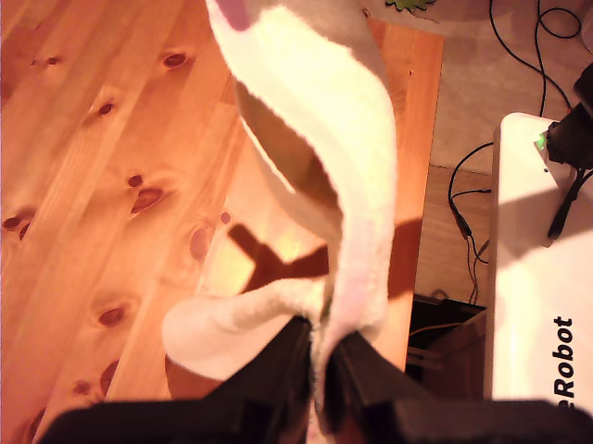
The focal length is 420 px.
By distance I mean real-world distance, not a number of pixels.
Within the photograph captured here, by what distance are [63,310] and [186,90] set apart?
29.2cm

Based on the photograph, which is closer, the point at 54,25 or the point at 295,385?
the point at 295,385

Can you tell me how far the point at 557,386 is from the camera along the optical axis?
1.415ft

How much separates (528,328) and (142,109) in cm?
50.7

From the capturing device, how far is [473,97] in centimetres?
163.7

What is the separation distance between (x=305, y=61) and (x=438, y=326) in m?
1.008

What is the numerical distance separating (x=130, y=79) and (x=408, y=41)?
37.9cm

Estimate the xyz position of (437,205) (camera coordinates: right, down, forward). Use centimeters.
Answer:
(43.8, -8.3, 140.5)

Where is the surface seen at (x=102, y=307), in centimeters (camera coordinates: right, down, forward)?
(-20.2, 7.6, 41.6)

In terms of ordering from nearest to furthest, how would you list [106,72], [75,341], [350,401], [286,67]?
[350,401] → [286,67] → [75,341] → [106,72]

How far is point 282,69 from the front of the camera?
145 millimetres

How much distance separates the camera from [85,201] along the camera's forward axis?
0.456m

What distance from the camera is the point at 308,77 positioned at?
0.145 m

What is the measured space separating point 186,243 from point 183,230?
0.016 m

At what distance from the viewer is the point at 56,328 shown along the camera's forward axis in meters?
0.404

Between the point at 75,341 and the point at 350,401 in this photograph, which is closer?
the point at 350,401

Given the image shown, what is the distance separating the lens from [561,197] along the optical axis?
0.518m

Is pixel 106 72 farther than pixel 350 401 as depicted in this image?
Yes

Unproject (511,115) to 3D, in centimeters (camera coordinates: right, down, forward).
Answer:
(27.2, -15.4, 56.0)

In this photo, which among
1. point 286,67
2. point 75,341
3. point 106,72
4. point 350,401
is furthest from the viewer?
point 106,72

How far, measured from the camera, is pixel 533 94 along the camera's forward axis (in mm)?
1675

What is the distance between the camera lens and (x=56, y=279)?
421 millimetres

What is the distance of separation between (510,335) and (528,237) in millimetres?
121
